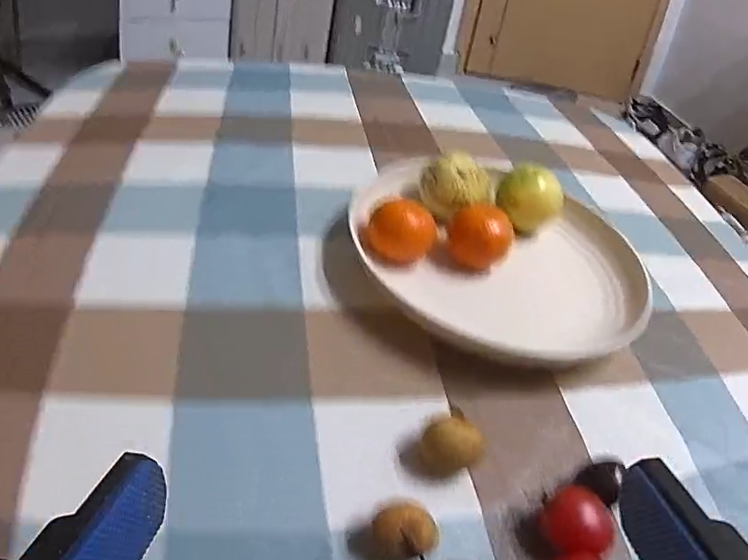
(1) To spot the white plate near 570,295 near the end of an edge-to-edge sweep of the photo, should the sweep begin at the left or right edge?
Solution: Left
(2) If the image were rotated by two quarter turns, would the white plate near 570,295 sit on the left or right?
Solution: Left
